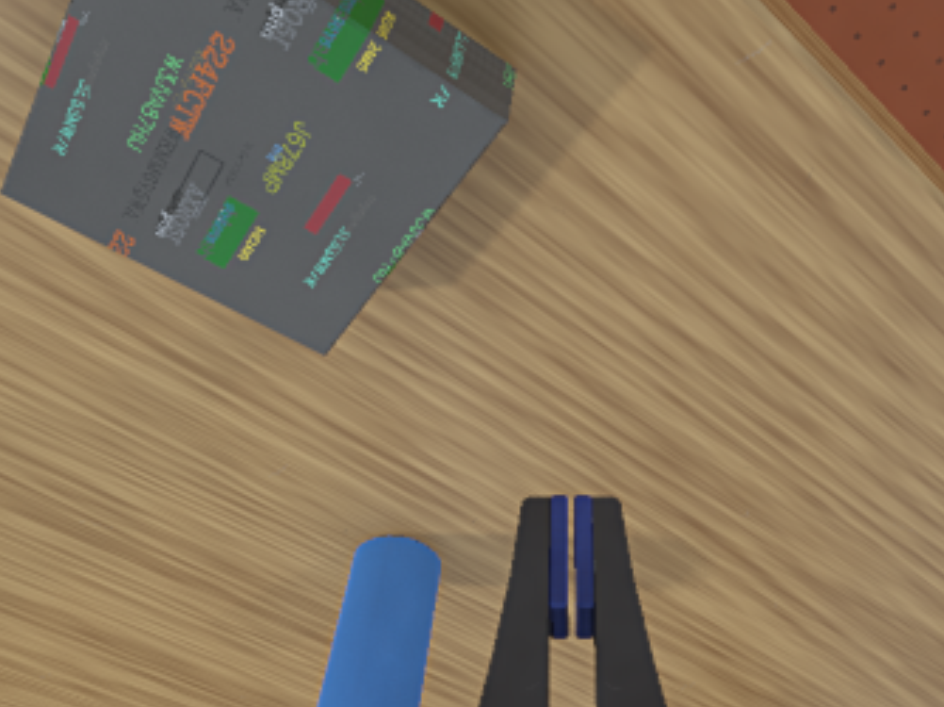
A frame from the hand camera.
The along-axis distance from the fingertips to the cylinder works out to 2.1 in.
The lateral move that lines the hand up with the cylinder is 2.1 in left.
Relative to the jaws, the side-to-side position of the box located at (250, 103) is 2.3 in left.
